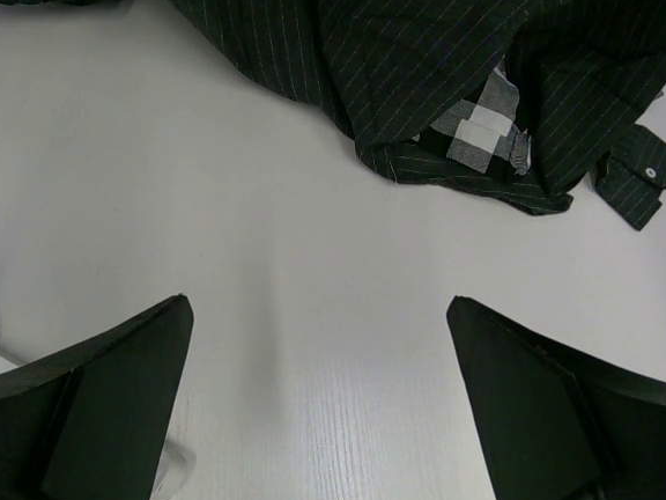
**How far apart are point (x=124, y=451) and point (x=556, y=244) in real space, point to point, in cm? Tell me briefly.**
Measured point to point, point (x=124, y=451) and point (x=556, y=244) are 41.7 cm apart.

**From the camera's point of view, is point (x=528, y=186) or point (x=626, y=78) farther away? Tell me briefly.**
Of the two, point (x=626, y=78) and point (x=528, y=186), the farther is point (x=528, y=186).

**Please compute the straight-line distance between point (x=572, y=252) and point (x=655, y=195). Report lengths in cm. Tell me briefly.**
Point (x=572, y=252) and point (x=655, y=195) sit about 12.3 cm from each other.

